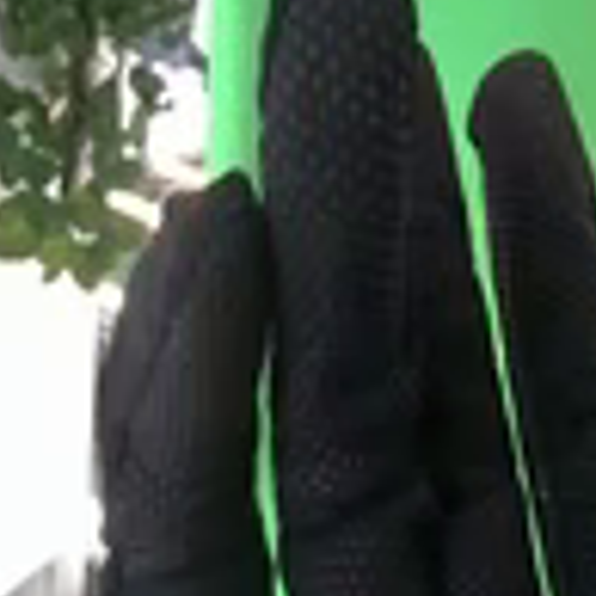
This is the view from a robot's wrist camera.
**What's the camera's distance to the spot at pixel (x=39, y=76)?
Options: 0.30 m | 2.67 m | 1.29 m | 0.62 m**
2.67 m

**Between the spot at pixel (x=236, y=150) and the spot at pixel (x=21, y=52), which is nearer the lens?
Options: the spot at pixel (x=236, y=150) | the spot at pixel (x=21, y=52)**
the spot at pixel (x=236, y=150)

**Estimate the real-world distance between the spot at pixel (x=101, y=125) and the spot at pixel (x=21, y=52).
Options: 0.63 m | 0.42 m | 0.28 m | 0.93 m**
0.28 m

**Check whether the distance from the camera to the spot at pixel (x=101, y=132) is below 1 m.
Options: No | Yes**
No

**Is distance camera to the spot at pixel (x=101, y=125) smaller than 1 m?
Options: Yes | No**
No

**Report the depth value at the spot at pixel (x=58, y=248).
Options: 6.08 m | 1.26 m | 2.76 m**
2.76 m

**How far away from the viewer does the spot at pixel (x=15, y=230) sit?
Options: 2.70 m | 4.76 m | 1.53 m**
2.70 m

